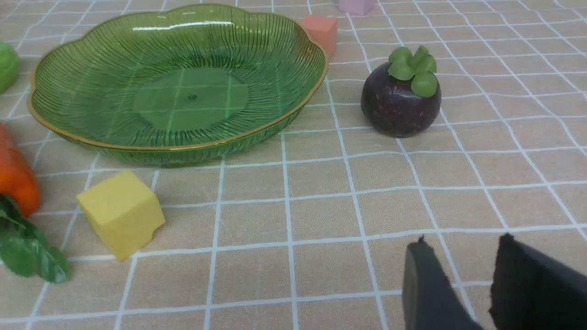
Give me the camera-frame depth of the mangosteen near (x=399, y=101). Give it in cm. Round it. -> ~32 cm.
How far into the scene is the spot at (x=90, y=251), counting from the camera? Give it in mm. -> ~264 mm.
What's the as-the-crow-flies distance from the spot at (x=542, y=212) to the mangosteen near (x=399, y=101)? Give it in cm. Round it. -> ~12 cm.
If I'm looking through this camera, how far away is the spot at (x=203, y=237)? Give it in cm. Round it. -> ~27 cm.
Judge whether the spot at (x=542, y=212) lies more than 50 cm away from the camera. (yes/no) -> No.
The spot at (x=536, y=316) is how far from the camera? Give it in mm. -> ~89 mm.
